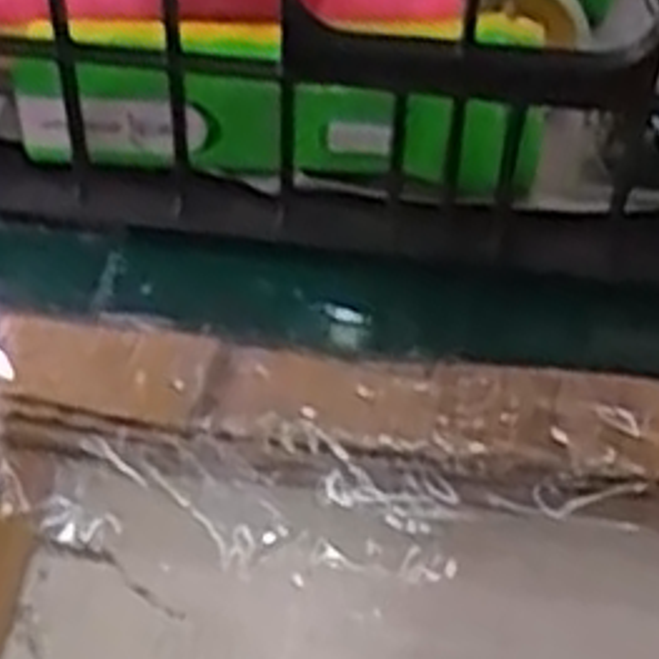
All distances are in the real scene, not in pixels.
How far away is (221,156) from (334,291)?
0.053 meters

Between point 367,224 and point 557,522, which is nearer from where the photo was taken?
point 557,522

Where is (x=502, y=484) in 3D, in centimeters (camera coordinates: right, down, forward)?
(4.3, 3.9, 38.3)

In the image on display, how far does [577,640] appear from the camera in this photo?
1.217 feet

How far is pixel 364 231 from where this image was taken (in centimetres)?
44.3

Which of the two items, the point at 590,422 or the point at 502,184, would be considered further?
the point at 502,184

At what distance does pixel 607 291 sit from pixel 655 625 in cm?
10.3

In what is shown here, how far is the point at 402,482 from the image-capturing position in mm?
386

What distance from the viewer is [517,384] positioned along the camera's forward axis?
1.275 ft

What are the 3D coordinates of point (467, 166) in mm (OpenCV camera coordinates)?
(40, -47, 431)

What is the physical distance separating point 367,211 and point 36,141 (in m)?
0.103

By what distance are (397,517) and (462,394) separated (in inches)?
1.42

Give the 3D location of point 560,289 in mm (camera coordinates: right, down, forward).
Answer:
(65, -12, 430)

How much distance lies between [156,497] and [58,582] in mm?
34

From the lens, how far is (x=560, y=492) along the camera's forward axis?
1.249 ft

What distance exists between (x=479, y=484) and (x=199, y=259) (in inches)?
4.56

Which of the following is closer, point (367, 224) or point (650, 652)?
point (650, 652)

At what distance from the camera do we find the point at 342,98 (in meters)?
0.414

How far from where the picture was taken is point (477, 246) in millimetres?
435

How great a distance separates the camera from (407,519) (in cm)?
38.4

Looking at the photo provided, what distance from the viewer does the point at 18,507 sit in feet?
1.266
